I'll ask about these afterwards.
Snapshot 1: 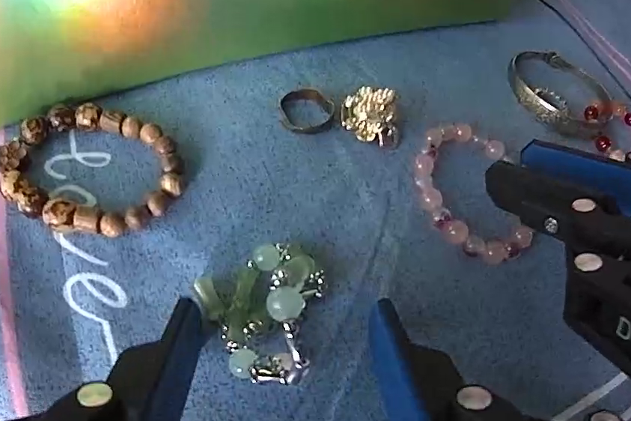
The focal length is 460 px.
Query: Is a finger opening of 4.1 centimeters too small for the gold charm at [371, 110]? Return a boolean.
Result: False
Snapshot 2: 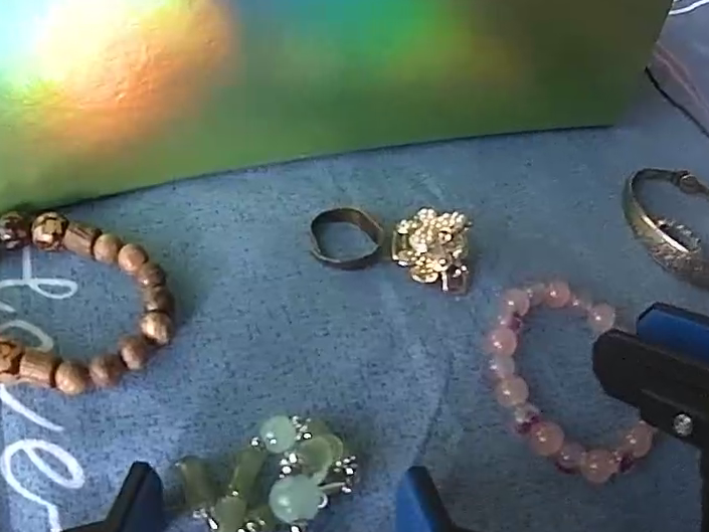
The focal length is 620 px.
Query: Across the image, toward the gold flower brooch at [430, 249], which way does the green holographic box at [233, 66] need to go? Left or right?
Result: right
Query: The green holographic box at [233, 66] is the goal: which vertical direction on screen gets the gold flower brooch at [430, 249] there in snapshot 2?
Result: up
